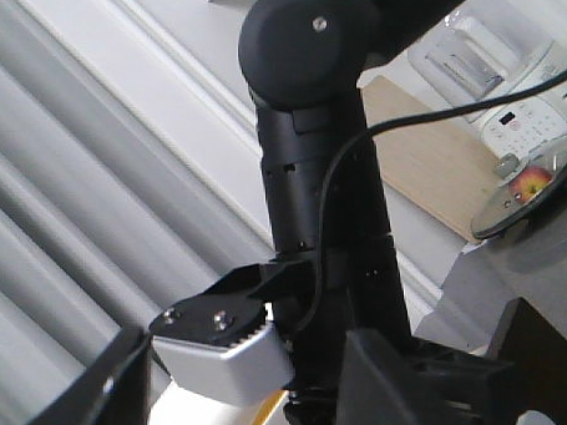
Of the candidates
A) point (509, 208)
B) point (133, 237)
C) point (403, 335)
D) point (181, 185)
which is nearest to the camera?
point (403, 335)

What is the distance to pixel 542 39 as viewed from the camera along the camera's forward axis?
3.597 feet

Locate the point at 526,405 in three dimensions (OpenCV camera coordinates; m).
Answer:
(0.112, 0.089, 0.298)

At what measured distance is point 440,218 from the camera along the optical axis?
4.199ft

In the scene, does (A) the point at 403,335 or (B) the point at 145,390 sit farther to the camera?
(A) the point at 403,335

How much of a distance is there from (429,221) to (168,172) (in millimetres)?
559

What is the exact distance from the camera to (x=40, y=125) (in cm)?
101.1

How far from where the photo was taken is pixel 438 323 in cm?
104.1

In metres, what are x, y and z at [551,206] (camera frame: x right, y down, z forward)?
(0.412, -0.010, 0.983)

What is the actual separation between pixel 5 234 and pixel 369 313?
30.21 inches

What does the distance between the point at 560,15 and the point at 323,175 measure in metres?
1.077

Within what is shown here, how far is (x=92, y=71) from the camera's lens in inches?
44.04

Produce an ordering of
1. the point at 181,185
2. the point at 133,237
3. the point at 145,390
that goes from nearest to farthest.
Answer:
the point at 145,390, the point at 133,237, the point at 181,185

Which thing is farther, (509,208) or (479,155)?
(479,155)

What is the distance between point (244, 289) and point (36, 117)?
0.874m

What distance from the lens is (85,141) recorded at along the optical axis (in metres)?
1.070

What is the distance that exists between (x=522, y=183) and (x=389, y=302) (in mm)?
728

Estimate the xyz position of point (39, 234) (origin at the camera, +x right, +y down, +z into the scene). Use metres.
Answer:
(-0.384, 0.035, 0.948)

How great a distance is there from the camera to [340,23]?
26.0 cm

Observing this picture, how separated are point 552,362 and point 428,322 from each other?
30.60 inches

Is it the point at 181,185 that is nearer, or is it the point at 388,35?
the point at 388,35

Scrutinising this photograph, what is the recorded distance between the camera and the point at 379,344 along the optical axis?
0.106 metres

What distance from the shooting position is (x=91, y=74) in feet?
3.672
